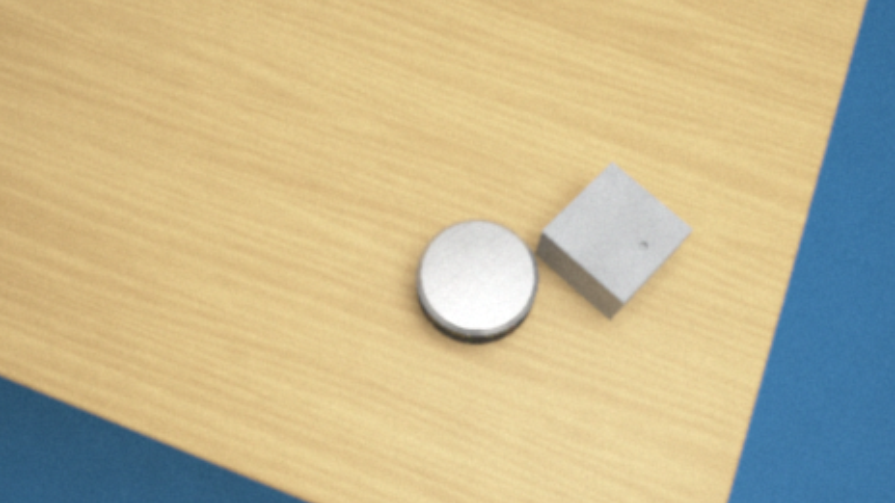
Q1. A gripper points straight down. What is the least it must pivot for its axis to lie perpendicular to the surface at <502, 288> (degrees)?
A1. 0 degrees

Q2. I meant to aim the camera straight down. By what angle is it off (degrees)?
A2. 20 degrees

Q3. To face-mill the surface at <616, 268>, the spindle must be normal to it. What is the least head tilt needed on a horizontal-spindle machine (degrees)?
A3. 90 degrees

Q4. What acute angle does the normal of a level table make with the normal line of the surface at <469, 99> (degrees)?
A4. 0 degrees

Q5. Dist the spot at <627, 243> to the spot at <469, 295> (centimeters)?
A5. 11.3cm

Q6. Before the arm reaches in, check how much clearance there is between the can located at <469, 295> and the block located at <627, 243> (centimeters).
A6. 0.9cm

